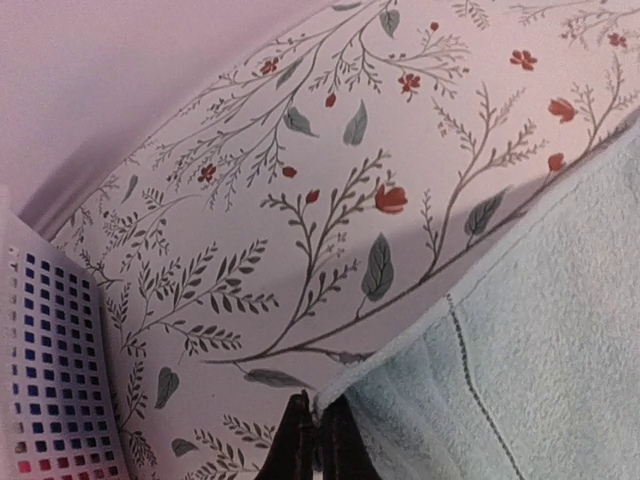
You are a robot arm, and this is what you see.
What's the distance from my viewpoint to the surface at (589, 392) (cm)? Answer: 10.2 cm
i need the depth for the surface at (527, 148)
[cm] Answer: 14.1 cm
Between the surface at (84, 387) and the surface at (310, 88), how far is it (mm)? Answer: 247 mm
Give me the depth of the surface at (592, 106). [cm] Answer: 13.0 cm
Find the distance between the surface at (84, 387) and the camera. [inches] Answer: 6.8 in
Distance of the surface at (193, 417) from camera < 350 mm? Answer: yes
